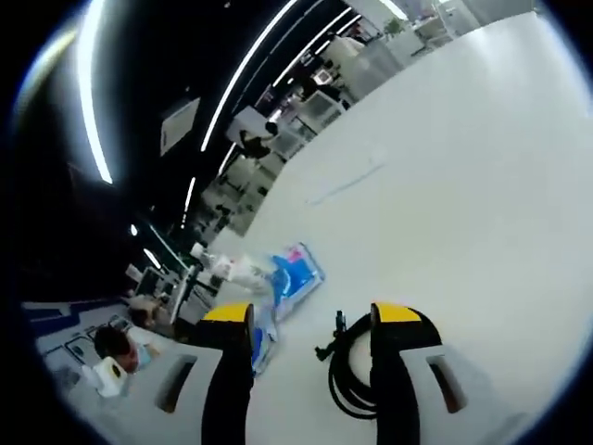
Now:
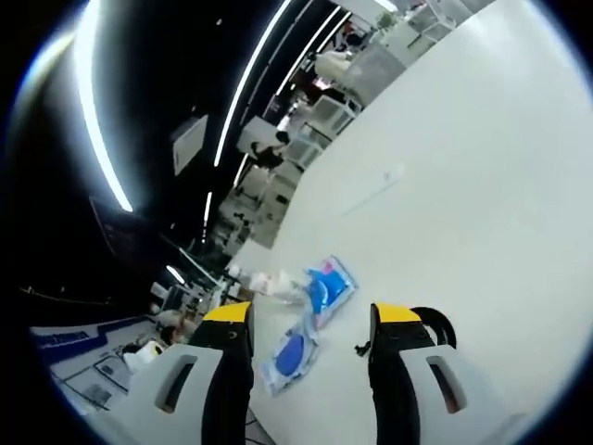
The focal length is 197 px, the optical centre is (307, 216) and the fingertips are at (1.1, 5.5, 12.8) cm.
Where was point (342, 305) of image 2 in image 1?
[305, 297]
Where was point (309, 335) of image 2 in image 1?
[266, 328]
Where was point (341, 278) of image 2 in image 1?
[307, 267]
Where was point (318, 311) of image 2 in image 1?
[278, 302]
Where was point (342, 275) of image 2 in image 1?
[308, 264]
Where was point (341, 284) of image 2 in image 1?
[306, 273]
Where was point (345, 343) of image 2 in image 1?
[305, 340]
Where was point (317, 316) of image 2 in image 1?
[277, 308]
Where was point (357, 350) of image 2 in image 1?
[317, 352]
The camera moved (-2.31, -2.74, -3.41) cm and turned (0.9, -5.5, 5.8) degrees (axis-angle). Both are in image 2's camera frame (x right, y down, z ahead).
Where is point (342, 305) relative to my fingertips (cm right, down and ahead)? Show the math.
Same point in image 1: (305, 297)
Lens distortion: too large to triangulate
Depth by eye ≈ 31.5 cm
Right of the camera ≈ 6.0 cm
Down from the camera ≈ 15.5 cm
From the fingertips = (right, down, depth) - fingertips = (6.0, 15.5, 31.5) - (1.1, 5.5, 12.8) = (4.9, 10.0, 18.7) cm
Would closing now pinch that exact spot? no
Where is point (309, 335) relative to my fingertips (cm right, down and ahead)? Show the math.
Same point in image 1: (266, 328)
Lens distortion: too large to triangulate
Depth by eye ≈ 29.1 cm
Right of the camera ≈ 0.2 cm
Down from the camera ≈ 20.3 cm
From the fingertips = (right, down, depth) - fingertips = (0.2, 20.3, 29.1) - (1.1, 5.5, 12.8) = (-0.9, 14.8, 16.3) cm
Would closing now pinch that exact spot? no
